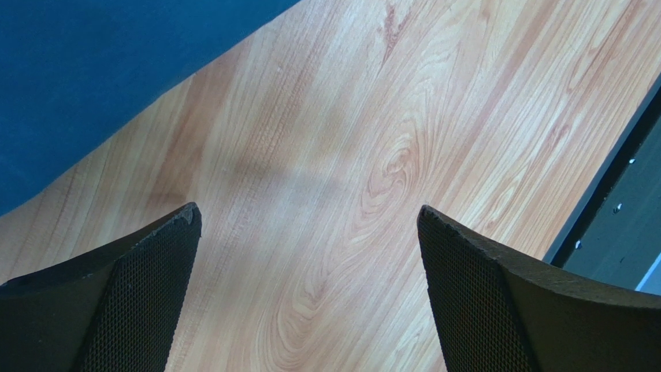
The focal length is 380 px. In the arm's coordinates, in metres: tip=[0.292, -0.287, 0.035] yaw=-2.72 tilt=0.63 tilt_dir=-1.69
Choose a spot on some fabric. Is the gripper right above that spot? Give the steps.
Fabric: at (74, 34)
Where the gripper would land: (287, 189)
Gap right in the image ~ -0.073 m
Gap up in the image ~ 0.068 m
Image right, in the arm's axes = (cos(yaw), sin(yaw)) = (cos(-2.72), sin(-2.72)) = (-0.912, -0.409)
Image up, in the arm's axes = (-sin(yaw), cos(yaw)) = (0.409, -0.912)
Move = gap right * image right + gap up * image up = -0.073 * (-0.912, -0.409) + 0.068 * (0.409, -0.912) = (0.094, -0.032) m
Goal = tip + move = (0.292, -0.287) + (0.094, -0.032) = (0.386, -0.319) m
Distance to move = sqrt(0.094**2 + (-0.032)**2) = 0.099 m
Lined up (within 0.02 m)? 0.099 >= 0.02, so no
